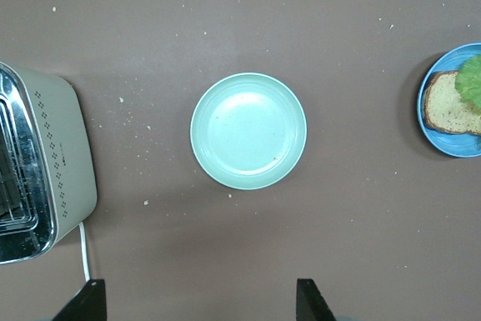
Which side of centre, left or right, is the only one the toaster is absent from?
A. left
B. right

B

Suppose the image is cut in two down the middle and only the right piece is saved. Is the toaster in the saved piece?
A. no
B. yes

A

